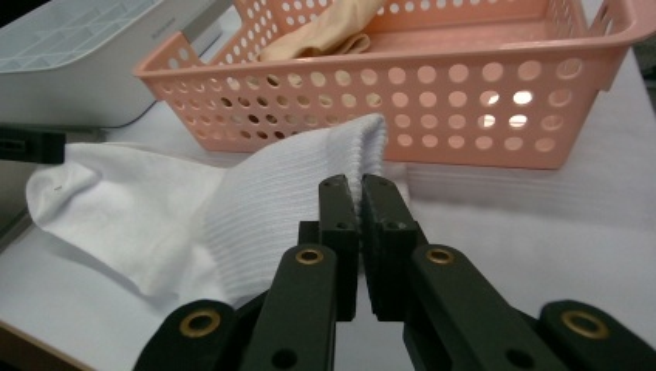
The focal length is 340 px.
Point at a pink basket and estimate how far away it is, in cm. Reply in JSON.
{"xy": [481, 73], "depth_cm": 15.9}
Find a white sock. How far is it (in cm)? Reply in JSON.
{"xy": [187, 224], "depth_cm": 20.4}
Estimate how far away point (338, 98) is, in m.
0.199
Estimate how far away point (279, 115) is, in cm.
22.6
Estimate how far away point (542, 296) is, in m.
0.152
